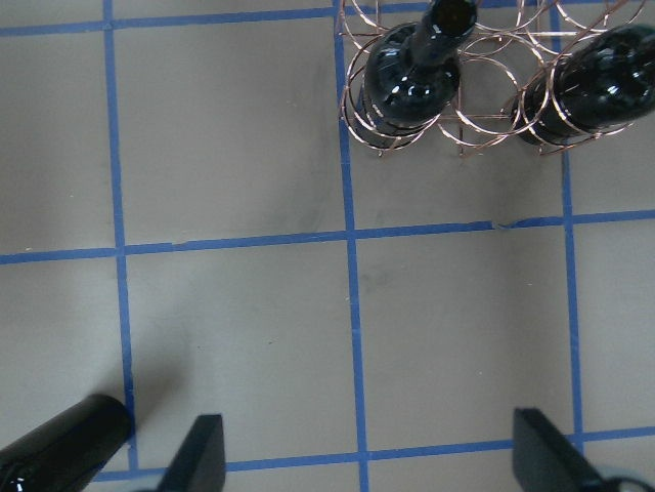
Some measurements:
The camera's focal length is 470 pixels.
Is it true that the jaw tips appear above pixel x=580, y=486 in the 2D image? Yes.
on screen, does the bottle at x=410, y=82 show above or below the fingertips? The bottle at x=410, y=82 appears above the fingertips in the image.
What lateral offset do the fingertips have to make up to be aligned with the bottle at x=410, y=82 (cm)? Just about 4.3 cm right.
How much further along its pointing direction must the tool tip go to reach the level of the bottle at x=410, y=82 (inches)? Close to 7.1 in.
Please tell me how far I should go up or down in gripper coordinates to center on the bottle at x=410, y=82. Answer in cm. It's 15.5 cm up in the gripper's frame.
